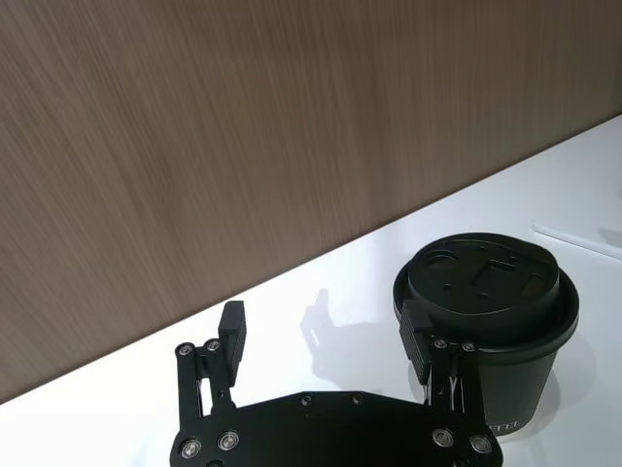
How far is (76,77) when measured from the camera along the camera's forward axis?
26.2cm

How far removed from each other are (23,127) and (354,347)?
289 mm

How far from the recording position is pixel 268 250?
0.393m

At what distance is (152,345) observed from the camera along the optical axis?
37.0 centimetres

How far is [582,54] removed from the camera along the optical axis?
1.531 feet

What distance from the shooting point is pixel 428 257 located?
0.215m

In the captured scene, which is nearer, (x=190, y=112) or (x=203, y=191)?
(x=190, y=112)

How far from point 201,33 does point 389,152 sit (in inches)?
8.31

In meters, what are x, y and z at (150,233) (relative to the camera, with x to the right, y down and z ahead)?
(-0.140, -0.004, 0.333)

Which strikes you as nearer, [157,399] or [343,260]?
[157,399]

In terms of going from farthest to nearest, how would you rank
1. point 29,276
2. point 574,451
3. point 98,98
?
1. point 29,276
2. point 98,98
3. point 574,451

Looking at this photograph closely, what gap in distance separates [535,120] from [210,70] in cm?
40.3

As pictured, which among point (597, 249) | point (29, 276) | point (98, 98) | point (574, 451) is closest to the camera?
point (574, 451)

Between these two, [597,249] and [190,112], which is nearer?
[190,112]

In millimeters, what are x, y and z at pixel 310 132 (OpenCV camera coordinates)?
(-1, -97, 353)

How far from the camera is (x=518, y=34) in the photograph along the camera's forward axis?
408 mm

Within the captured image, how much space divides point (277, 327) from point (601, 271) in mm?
280

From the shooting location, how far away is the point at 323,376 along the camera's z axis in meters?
0.293

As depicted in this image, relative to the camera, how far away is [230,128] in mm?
321

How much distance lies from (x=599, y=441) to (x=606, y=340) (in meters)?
0.081

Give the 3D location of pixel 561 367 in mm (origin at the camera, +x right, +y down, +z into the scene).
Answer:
(166, 86, 252)

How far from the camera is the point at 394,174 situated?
0.418 meters
